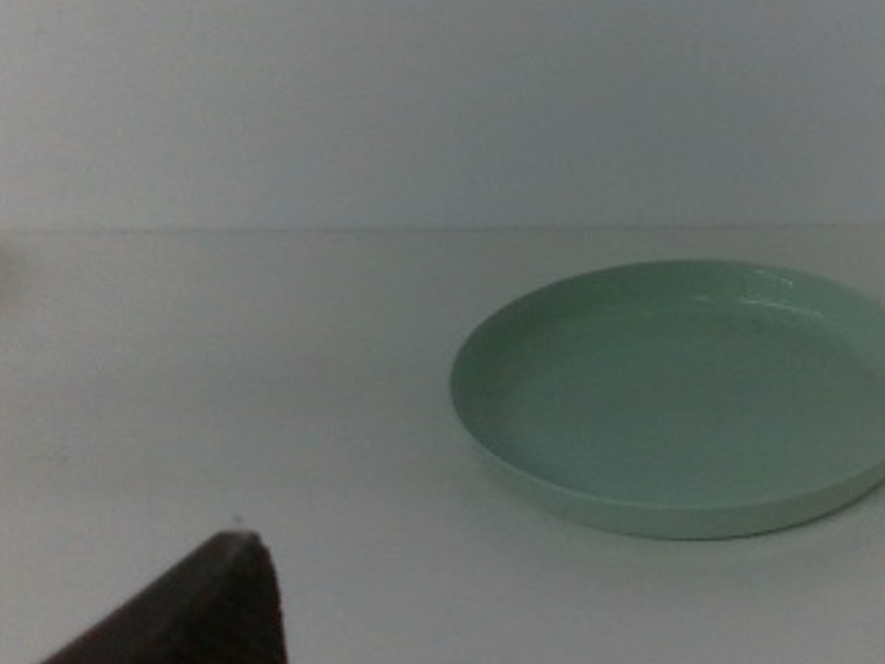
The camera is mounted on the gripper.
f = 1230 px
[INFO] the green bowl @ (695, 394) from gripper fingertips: 38 cm
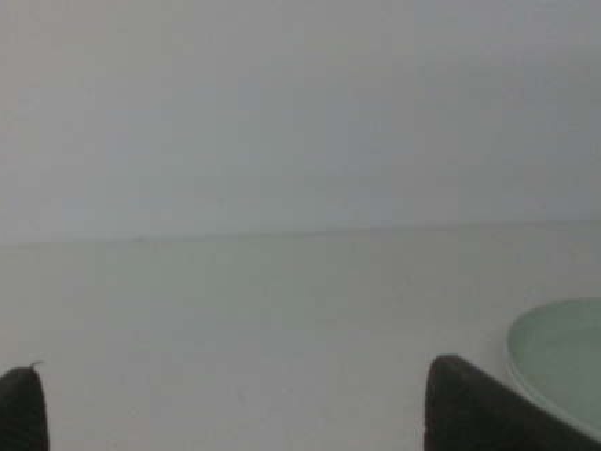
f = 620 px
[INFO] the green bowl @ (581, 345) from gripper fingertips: 43 cm
